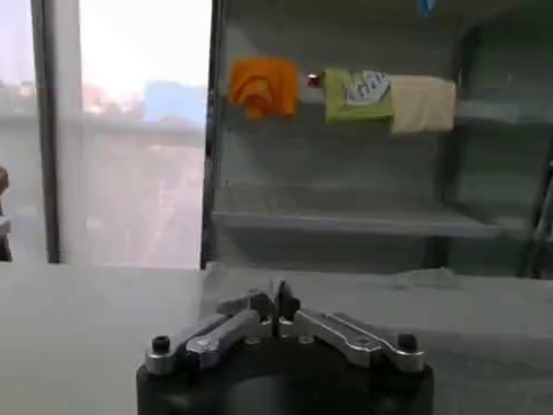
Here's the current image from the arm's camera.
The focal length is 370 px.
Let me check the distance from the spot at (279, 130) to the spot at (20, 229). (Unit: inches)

Estimated: 48.9 in.

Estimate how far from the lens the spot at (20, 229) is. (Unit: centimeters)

That's 158.9 cm.

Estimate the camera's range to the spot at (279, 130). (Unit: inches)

That's 55.4 in.

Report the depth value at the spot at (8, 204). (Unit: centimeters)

That's 156.2 cm.

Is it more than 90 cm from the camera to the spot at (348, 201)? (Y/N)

Y.

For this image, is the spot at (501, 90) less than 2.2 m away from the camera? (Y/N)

Y.

